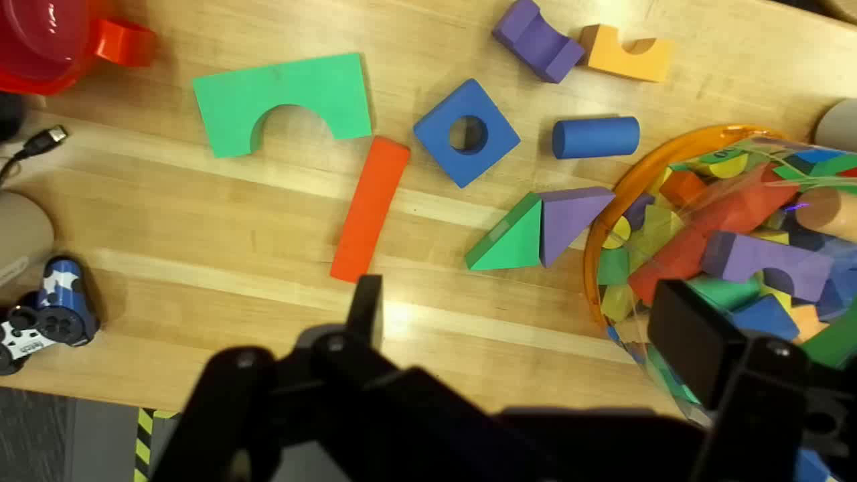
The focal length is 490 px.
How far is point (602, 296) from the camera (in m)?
0.53
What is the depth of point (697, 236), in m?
0.42
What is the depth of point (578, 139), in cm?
47.5
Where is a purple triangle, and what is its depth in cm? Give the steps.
Position in the image: (572, 217)
Opposite edges: (541, 193), (581, 232)
Apparent size = √((581 - 541)² + (232 - 193)²) = 56 px
Actual size ≈ 5.7 cm
Depth = focal length × actual size / apparent size = 490 × 5.7 / 56 = 49.9 cm
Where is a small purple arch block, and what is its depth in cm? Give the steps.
Position in the image: (538, 42)
Opposite edges: (520, 61), (552, 27)
Apparent size = √((552 - 520)² + (61 - 27)²) = 47 px
Actual size ≈ 4.1 cm
Depth = focal length × actual size / apparent size = 490 × 4.1 / 47 = 42.7 cm
